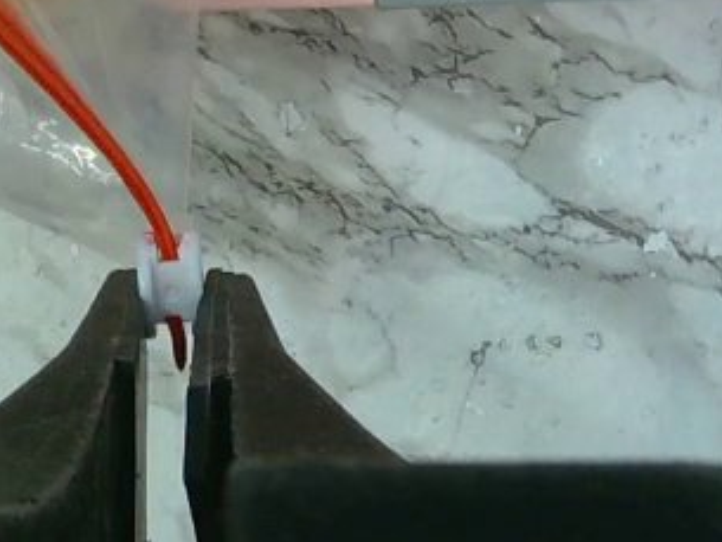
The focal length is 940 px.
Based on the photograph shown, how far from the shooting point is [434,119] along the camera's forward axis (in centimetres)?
30.5

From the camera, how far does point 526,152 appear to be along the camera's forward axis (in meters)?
0.307

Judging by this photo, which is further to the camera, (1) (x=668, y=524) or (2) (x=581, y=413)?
(2) (x=581, y=413)

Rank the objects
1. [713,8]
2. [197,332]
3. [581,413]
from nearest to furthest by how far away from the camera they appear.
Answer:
[197,332], [713,8], [581,413]

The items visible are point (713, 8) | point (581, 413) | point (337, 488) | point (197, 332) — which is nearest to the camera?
point (337, 488)

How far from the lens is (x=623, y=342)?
318 millimetres

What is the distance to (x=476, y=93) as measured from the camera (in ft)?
0.995

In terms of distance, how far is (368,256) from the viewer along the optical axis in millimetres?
314

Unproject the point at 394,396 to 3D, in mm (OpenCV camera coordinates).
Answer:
(10, 41, 324)

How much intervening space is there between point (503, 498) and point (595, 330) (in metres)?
0.290

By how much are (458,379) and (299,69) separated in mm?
115

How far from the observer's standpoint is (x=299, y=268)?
316 mm

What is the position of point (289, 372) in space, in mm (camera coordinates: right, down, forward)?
(-8, 11, 100)

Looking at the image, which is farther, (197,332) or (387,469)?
(197,332)

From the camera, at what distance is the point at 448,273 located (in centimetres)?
31.5

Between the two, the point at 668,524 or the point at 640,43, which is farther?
the point at 640,43

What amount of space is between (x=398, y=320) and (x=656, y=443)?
91 millimetres

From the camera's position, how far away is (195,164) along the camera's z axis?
0.310 metres

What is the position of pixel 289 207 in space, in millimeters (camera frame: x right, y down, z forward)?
(-24, -21, 312)

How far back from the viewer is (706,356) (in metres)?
0.318

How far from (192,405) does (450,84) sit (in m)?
0.228

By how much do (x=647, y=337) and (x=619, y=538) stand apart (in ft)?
0.964

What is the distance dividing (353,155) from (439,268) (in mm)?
47
